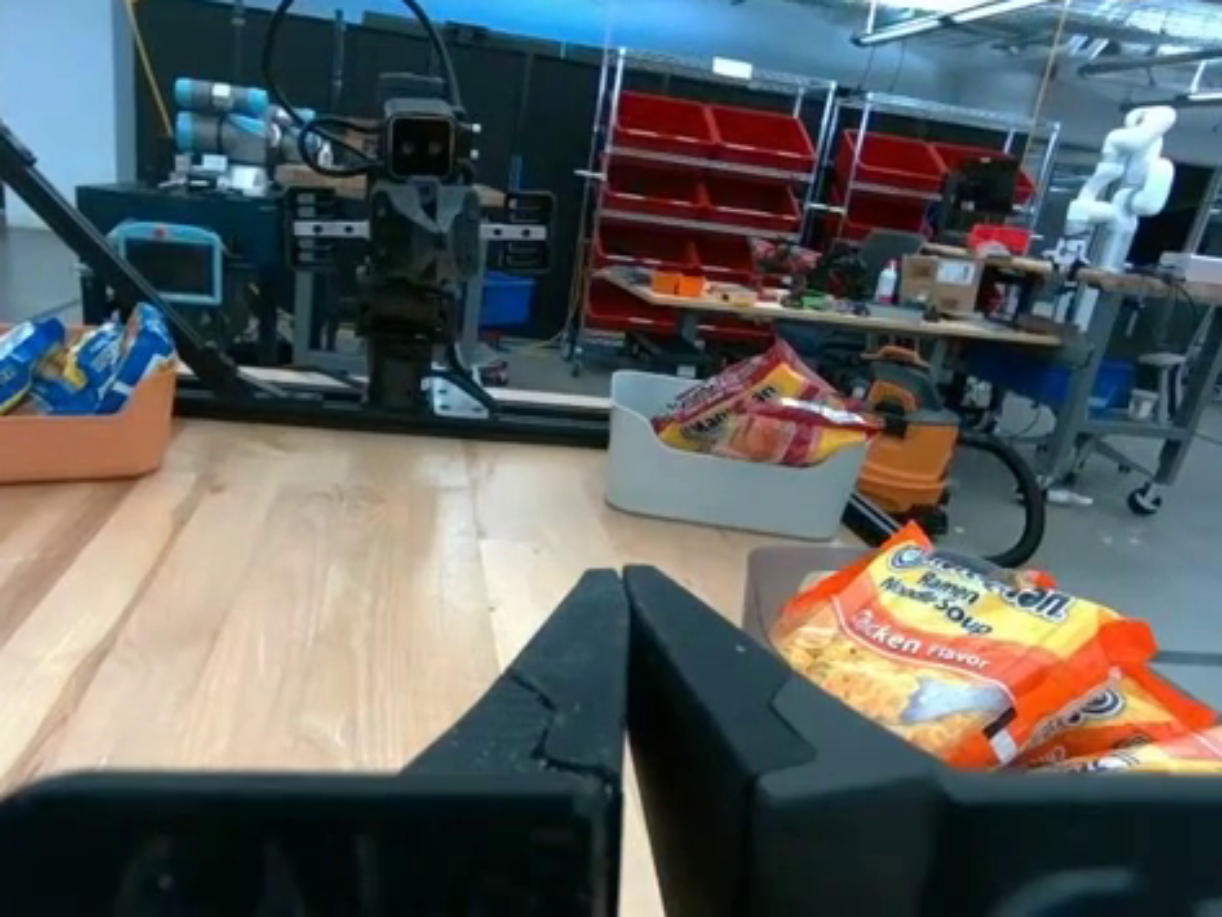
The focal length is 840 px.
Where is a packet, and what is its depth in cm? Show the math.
Position in the image: (962, 657)
Edges: (809, 590), (1080, 707)
Apparent span = √((1080 − 809)² + (707 − 590)²) = 295 px
Real span ≈ 11.4 cm
Distance = focal length × real span / apparent span = 840 × 11.4 / 295 = 32.5 cm
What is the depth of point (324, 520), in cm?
56.3
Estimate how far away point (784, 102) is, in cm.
458.0
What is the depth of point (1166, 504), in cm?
367.8
